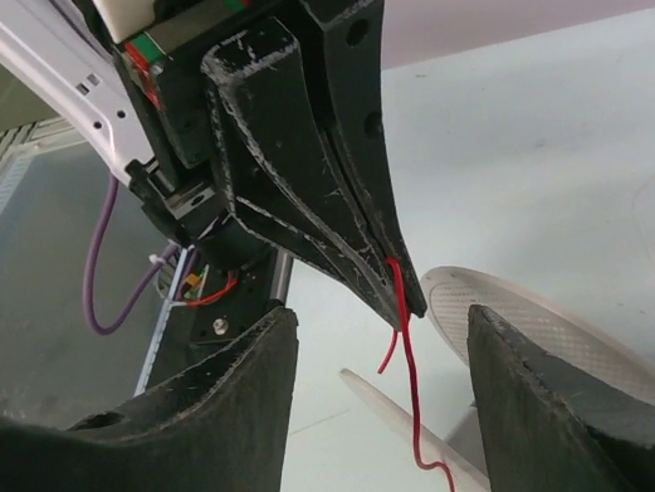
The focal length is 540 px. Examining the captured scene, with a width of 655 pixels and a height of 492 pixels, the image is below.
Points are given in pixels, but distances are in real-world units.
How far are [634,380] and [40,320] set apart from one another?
0.609 m

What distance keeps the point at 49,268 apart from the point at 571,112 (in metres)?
0.608

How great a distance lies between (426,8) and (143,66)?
59.3 cm

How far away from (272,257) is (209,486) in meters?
0.454

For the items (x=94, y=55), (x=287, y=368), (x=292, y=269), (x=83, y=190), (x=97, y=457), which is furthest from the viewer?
(x=83, y=190)

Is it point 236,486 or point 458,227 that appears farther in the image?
point 458,227

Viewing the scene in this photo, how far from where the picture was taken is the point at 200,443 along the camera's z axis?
0.070 metres

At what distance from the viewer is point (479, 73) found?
58.2 centimetres

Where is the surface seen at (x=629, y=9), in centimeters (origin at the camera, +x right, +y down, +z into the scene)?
(35.6, -28.0, 60.4)

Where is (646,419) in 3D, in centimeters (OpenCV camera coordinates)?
(4.3, 2.3, 6.8)

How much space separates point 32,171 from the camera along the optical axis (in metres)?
0.834

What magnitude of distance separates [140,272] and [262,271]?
16.3 centimetres

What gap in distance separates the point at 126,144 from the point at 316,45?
0.319 m

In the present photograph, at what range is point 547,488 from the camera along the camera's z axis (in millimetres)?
73

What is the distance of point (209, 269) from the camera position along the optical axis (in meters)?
0.543

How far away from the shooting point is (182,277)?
0.565 metres

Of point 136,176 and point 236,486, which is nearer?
point 236,486

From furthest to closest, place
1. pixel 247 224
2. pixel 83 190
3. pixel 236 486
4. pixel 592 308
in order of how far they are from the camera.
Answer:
pixel 83 190
pixel 592 308
pixel 247 224
pixel 236 486

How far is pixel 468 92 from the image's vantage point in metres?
0.571

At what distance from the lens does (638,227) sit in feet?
1.329

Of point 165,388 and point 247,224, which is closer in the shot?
point 165,388

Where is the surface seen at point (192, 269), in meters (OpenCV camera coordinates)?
(-0.134, 0.024, 0.561)

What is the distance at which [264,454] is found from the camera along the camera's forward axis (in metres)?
0.105
